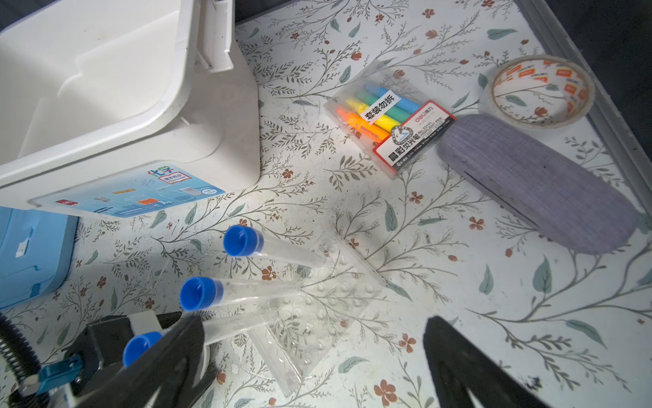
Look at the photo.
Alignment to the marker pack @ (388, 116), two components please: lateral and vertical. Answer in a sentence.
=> Relative to where the gripper currently aims, the marker pack @ (388, 116) lies 3.8 in right and 1.7 in up.
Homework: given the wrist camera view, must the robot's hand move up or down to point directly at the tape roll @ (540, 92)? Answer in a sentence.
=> For pointing at the tape roll @ (540, 92), the required shift in the wrist image is up.
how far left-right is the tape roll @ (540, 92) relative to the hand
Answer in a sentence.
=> To line the gripper up with the tape roll @ (540, 92), it needs to move 10.3 in right.
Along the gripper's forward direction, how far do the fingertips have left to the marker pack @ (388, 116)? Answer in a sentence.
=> In the pointing direction, the distance still to close between the jaws and the marker pack @ (388, 116) is 9.2 in.
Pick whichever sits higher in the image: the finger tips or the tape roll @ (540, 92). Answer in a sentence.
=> The tape roll @ (540, 92) is higher in the image.
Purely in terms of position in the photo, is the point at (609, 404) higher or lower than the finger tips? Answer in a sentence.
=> The point at (609, 404) is lower in the photo.
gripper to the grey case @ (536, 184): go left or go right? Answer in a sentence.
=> Horizontally, the grey case @ (536, 184) is offset from the gripper to the right.
